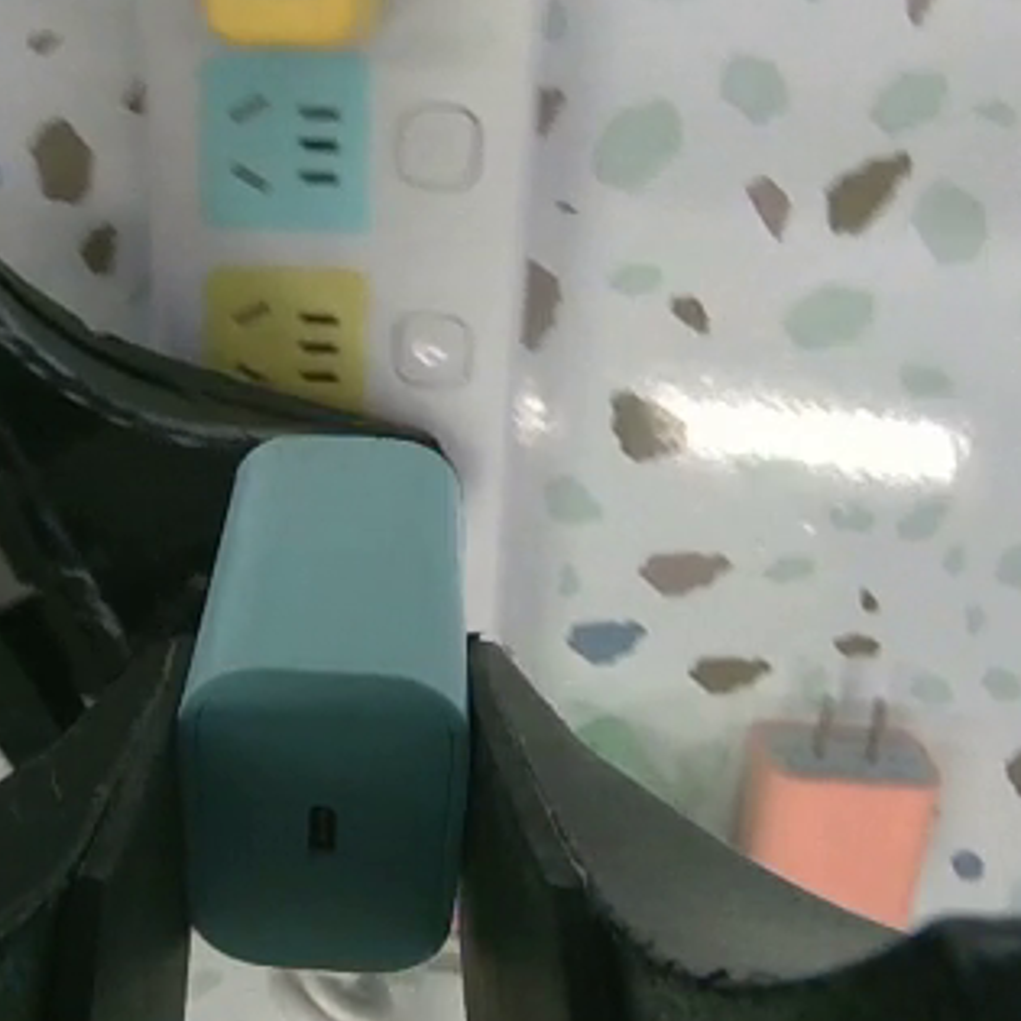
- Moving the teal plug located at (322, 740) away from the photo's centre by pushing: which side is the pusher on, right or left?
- right
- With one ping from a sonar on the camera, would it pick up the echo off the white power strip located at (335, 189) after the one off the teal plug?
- yes
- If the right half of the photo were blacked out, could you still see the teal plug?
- yes
